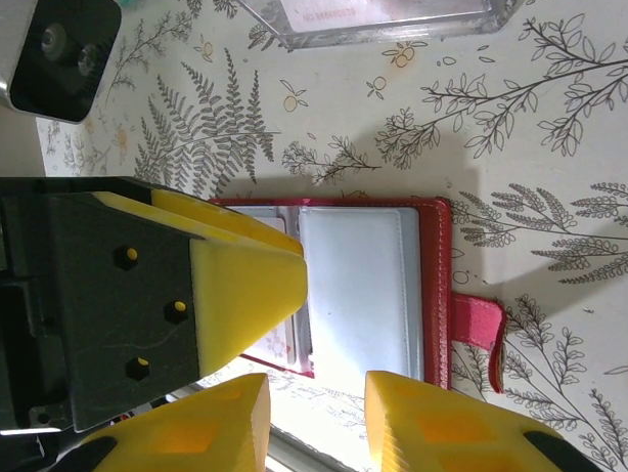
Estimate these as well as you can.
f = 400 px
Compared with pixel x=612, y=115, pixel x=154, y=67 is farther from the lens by 5.8 in.
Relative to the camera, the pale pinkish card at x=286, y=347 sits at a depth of 9.1 in.
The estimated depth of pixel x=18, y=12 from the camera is 4.0 in.
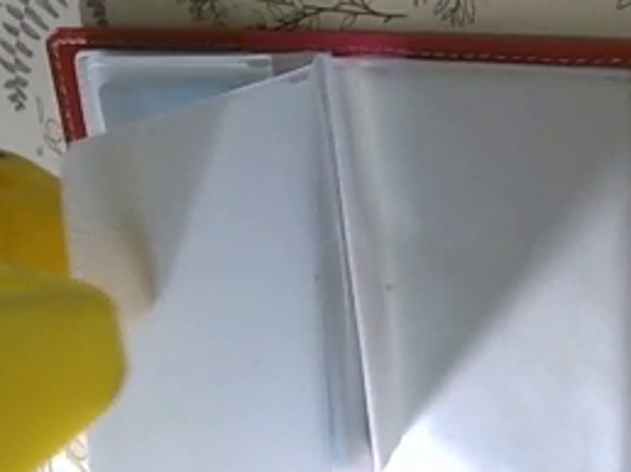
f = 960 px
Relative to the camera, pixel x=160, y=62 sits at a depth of 8.2 in.
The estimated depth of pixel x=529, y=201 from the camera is 6.4 in.
